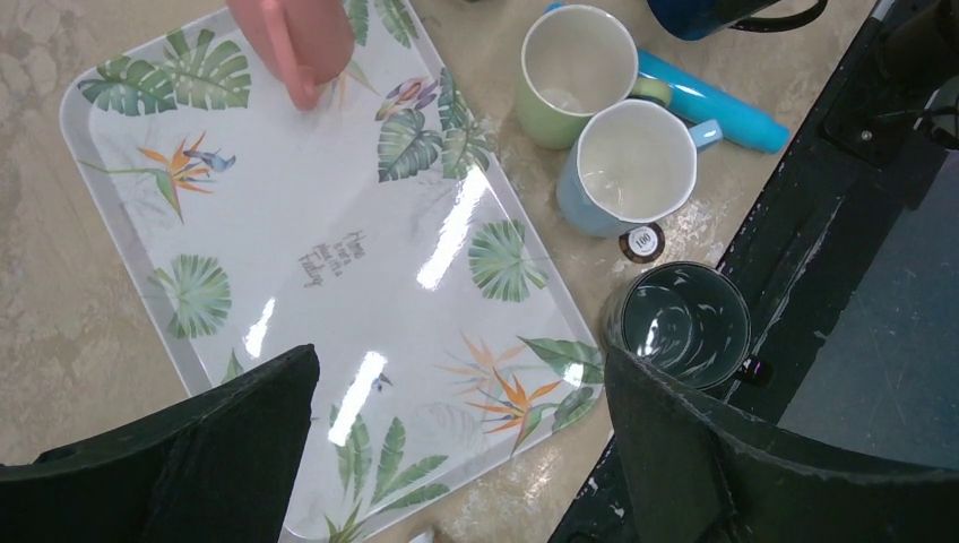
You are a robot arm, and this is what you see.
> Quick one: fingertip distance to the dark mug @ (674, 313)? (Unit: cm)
I'd put it at 24.7cm.
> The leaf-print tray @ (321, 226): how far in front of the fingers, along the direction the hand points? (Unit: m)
0.223m ahead.
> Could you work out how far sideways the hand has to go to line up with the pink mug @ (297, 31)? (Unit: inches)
5.1in to the left, roughly.
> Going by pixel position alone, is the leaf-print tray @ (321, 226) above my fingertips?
Yes.
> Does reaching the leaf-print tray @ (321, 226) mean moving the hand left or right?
The answer is left.
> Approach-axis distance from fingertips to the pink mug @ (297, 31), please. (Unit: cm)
Roughly 28.6cm.
